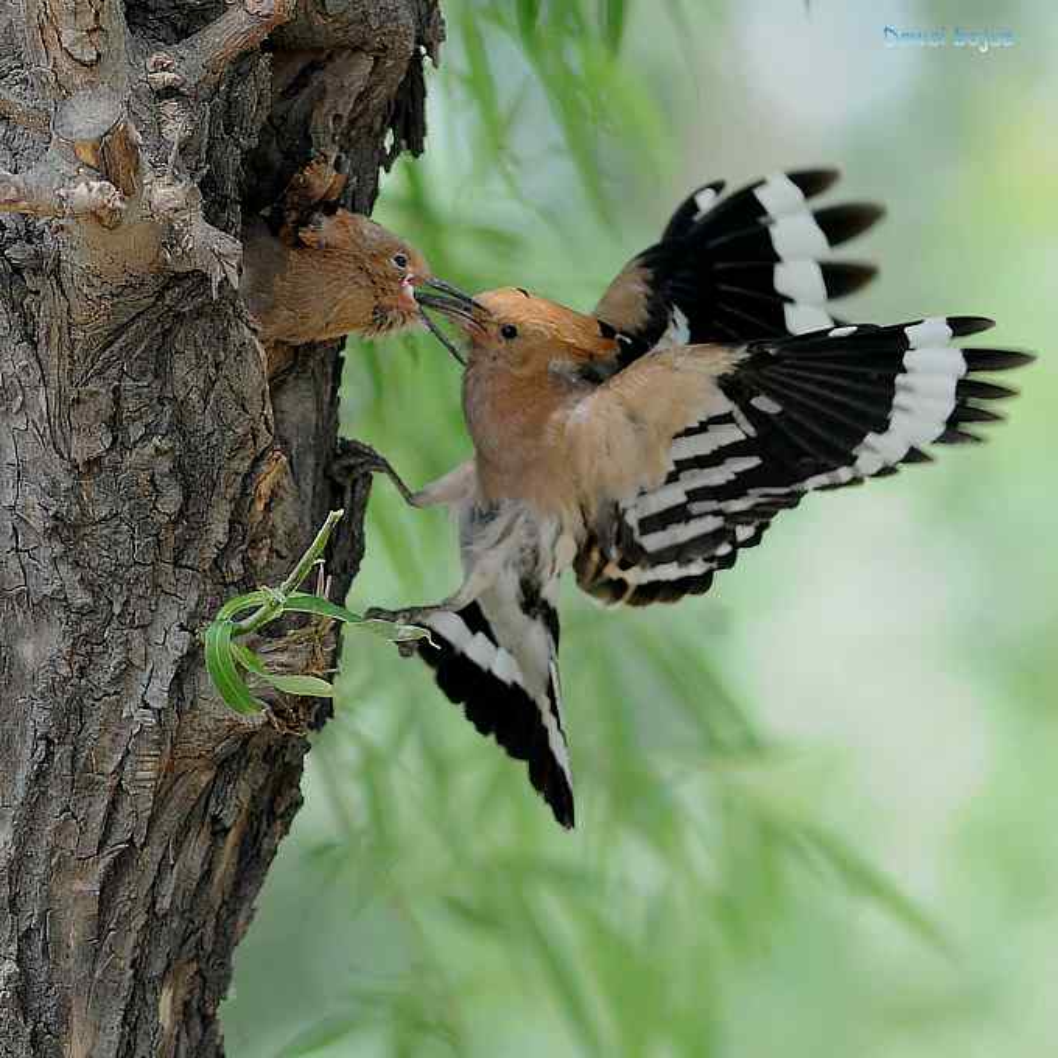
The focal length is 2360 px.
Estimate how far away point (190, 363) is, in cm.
77.1
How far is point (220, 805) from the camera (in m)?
0.816
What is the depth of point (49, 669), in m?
0.772
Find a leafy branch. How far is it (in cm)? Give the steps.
Pixel: (274, 609)
Opposite edges: (210, 676), (335, 602)
Apparent size = √((335 − 210)² + (676 − 602)²) = 145 px
True size ≈ 4.3 cm
Depth = focal length × true size ÷ apparent size = 2360 × 4.3 ÷ 145 = 70.0 cm
